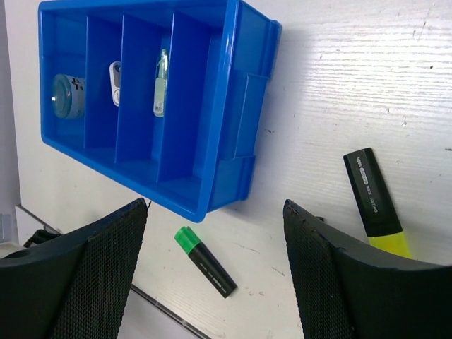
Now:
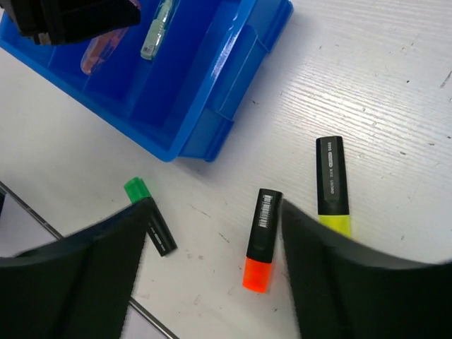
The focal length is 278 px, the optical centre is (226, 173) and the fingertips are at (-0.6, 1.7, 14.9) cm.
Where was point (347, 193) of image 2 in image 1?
[394, 207]
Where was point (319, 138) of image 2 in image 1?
[346, 154]
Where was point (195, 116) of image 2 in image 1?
[211, 175]
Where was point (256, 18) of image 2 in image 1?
[243, 57]
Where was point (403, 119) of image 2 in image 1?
[438, 111]
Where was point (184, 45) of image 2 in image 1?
[187, 97]
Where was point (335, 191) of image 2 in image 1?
[378, 209]
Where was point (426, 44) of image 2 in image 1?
[443, 18]
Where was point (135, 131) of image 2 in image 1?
[164, 197]
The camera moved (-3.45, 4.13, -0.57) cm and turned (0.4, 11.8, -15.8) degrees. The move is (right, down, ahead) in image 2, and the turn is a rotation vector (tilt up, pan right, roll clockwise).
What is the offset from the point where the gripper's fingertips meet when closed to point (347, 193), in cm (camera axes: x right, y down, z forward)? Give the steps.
In image 1: (394, 207)
Lens distortion: small
With the camera's turn undone = (394, 207) rotated by (-0.4, -11.8, 15.8) degrees = (310, 239)
Shift in y = 239 - 193 = 46 px
Pixels from centre = 239 - 173 = 66 px
Depth = (focal length * move down - pixels from centre * move ahead) / shift = (278 * 4.13 - 66 * (-0.57)) / 46 = (1148.14 - (-37.62)) / 46 = 1185.76 / 46 = 25.8 cm
Right of the camera = (x - centre x) * depth / focal length = (347 - 226) * 25.8 / 278 = 11.2 cm
Down from the camera = (y - centre y) * depth / focal length = (193 - 173) * 25.8 / 278 = 1.9 cm
Offset = (right, down, depth) - fingertips = (11.2, 1.9, 25.8) - (-0.6, 1.7, 14.9) = (11.8, 0.2, 10.9) cm
Between the fingers? no
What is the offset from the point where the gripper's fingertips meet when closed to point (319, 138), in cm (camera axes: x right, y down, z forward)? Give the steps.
In image 1: (346, 154)
Lens distortion: small
With the camera's turn undone = (346, 154) rotated by (-0.4, -11.8, 15.8) degrees = (284, 181)
Shift in y = 181 - 138 = 43 px
Pixels from centre = 181 - 173 = 8 px
Depth = (focal length * move down - pixels from centre * move ahead) / shift = (278 * 4.13 - 8 * (-0.57)) / 43 = (1148.14 - (-4.56)) / 43 = 1152.7 / 43 = 26.8 cm
Right of the camera ≈ 9.0 cm
Down from the camera ≈ -3.5 cm
Offset = (right, down, depth) - fingertips = (9.0, -3.5, 26.8) - (-0.6, 1.7, 14.9) = (9.6, -5.2, 11.9) cm
Between the fingers? no
